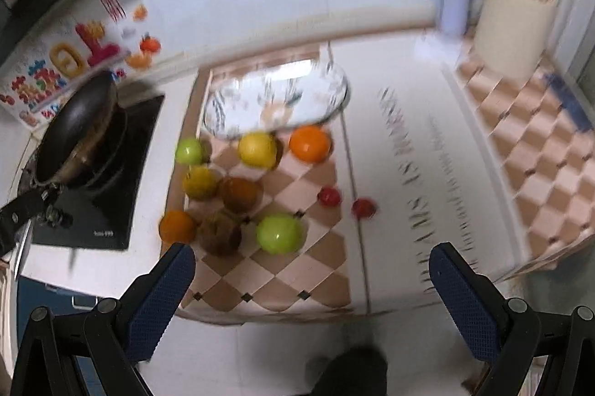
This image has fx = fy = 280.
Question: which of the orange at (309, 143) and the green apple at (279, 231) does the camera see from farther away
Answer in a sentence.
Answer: It's the orange.

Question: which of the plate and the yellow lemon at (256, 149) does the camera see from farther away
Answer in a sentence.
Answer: It's the plate.

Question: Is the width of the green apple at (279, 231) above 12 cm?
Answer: No.

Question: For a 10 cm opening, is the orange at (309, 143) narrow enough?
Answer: Yes.

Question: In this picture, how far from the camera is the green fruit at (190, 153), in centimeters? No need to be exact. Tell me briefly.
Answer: 46 cm from the camera.

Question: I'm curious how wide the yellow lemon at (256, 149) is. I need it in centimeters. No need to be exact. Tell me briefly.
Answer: 6 cm wide.

